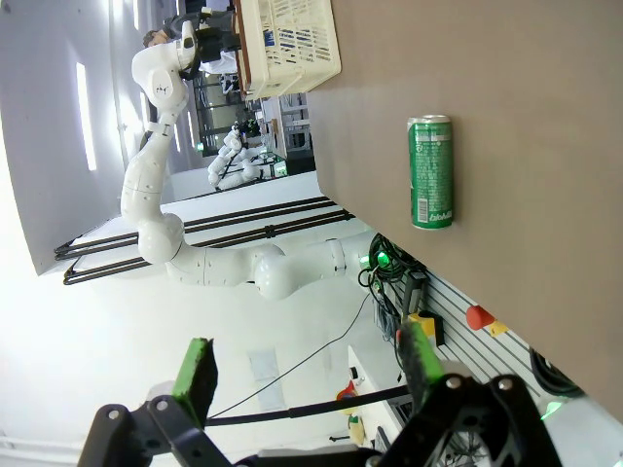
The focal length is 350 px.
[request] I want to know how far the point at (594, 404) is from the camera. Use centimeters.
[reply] 30.8 centimeters
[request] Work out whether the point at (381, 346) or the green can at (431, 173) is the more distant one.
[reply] the point at (381, 346)
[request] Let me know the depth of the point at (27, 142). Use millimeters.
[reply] 1737 millimeters
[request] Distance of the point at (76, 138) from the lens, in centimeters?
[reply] 247.7 centimeters
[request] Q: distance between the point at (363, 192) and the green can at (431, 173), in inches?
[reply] 14.1 inches
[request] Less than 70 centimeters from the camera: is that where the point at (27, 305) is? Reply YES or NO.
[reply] NO
